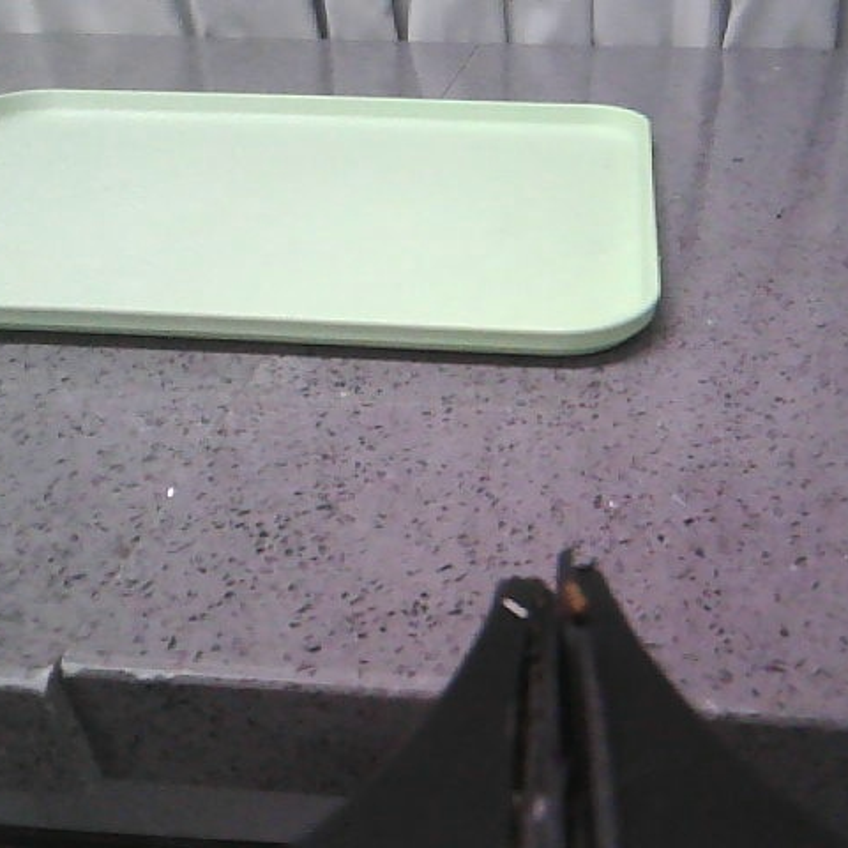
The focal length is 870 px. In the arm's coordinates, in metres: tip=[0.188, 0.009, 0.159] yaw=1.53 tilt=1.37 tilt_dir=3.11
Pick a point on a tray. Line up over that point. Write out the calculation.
Tray: pixel (297, 214)
Spot straight below the gripper: below the picture
Offset right in the picture ≈ -0.111 m
Offset up in the picture ≈ 0.285 m
Picture right, in the arm's axes = (cos(yaw), sin(yaw)) = (cos(1.53), sin(1.53)) = (0.041, 0.999)
Picture up, in the arm's axes = (-sin(yaw), cos(yaw)) = (-0.999, 0.041)
Move = offset right * picture right + offset up * picture up = -0.111 * (0.041, 0.999) + 0.285 * (-0.999, 0.041) = (-0.289, -0.099) m
New position = tip + move = (0.188, 0.009) + (-0.289, -0.099) = (-0.101, -0.090) m
Length of the move = sqrt((-0.289)^2 + (-0.099)^2) = 0.305 m
Lined up before the move (within 0.02 m)? 0.305 >= 0.02, so no
